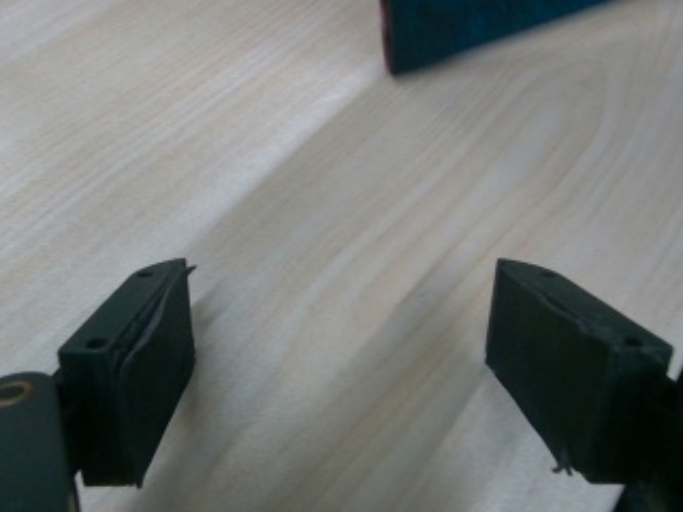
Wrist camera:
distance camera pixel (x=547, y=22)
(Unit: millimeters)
172 mm

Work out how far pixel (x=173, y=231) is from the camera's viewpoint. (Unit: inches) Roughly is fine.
5 in

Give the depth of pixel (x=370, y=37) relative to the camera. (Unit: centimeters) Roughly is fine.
16 cm

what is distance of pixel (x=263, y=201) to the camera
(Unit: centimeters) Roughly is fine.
13 cm

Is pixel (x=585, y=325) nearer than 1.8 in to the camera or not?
No

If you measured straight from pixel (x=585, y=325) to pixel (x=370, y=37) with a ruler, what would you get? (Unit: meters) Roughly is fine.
0.12 m

